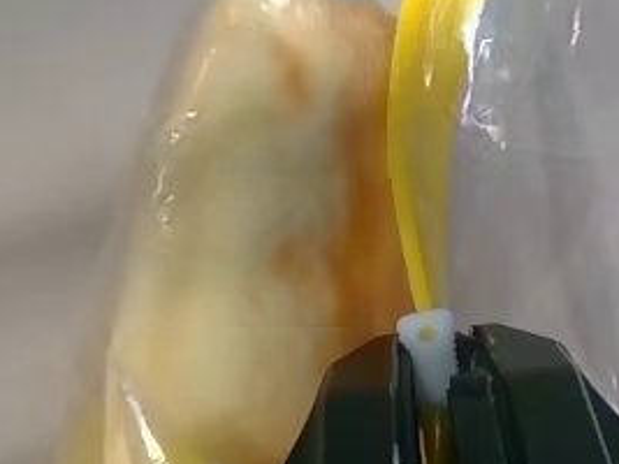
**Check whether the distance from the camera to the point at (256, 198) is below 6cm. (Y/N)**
N

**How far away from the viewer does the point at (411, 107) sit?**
roughly 10.3cm

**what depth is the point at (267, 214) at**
roughly 12.7cm

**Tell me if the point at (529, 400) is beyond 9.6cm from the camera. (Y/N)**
N

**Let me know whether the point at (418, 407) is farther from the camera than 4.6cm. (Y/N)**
Y

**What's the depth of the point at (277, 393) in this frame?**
roughly 11.9cm

